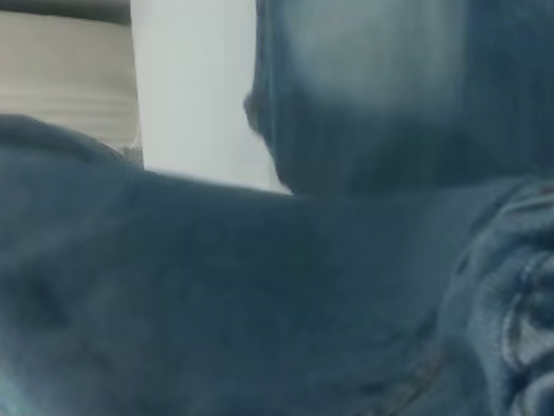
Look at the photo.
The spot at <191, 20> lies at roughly 0.784 m from the camera.
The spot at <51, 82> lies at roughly 1.061 m from the camera.
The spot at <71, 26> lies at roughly 1.097 m from the camera.
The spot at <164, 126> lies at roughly 0.906 m from the camera.
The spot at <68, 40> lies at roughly 1.083 m from the camera.
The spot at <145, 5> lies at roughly 0.953 m from the camera.
